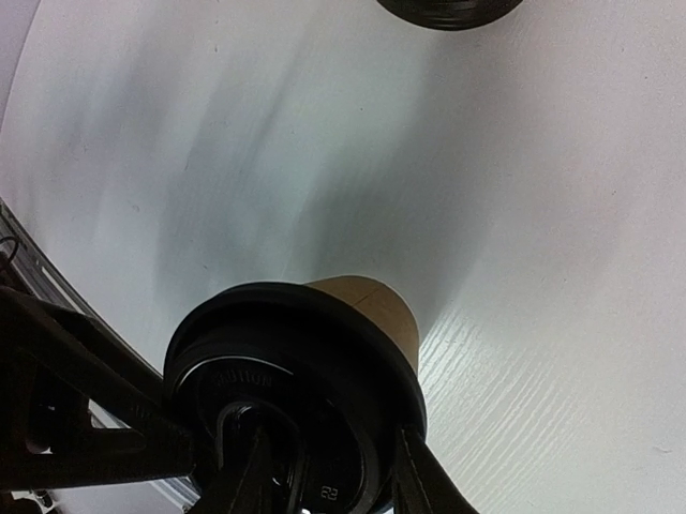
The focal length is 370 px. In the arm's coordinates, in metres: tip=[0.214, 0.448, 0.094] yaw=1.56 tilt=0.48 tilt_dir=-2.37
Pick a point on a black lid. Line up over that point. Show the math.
Black lid: at (291, 365)
Where the gripper would land: (333, 445)
Offset right in the picture ≈ -0.008 m
Offset up in the picture ≈ 0.027 m
Picture right, in the arm's axes = (cos(yaw), sin(yaw)) = (cos(1.56), sin(1.56)) = (0.011, 1.000)
Picture up, in the arm's axes = (-sin(yaw), cos(yaw)) = (-1.000, 0.011)
Move = offset right · picture right + offset up · picture up = -0.008 · (0.011, 1.000) + 0.027 · (-1.000, 0.011) = (-0.027, -0.008) m
Target = tip + move = (0.214, 0.448) + (-0.027, -0.008) = (0.187, 0.440) m
Distance to move = √((-0.027)² + (-0.008)²) = 0.028 m
Lined up to begin with (within 0.02 m)? 0.028 ≥ 0.02, so no
